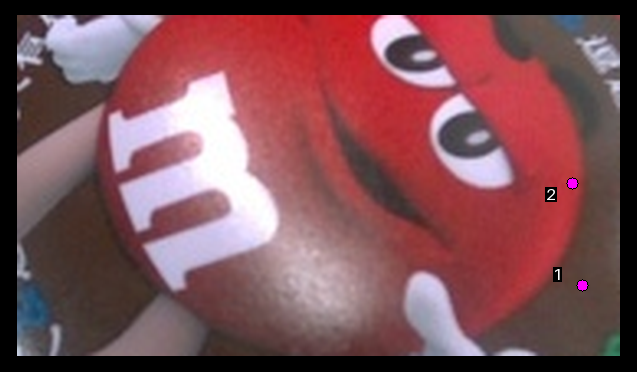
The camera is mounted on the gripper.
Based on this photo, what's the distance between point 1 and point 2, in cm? Approximately 0.7cm.
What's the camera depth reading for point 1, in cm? Approximately 5.3cm.
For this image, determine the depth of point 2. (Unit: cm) Approximately 5.2cm.
